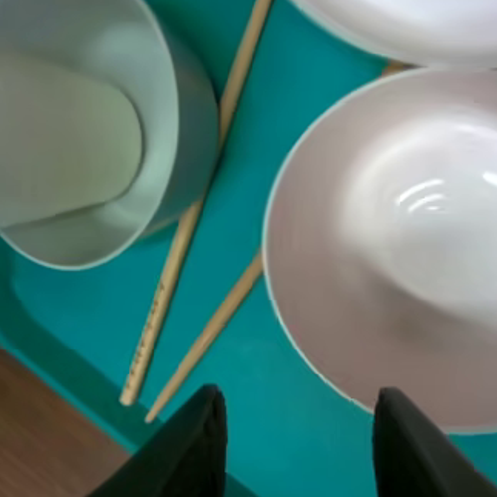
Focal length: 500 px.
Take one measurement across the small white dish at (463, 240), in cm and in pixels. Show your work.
Actual size ≈ 11.6 cm
Edges: (460, 73), (460, 433)
Apparent size = 433 − 73 = 360 px
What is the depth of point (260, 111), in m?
0.22
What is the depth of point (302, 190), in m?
0.17
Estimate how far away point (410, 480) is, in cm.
6.7
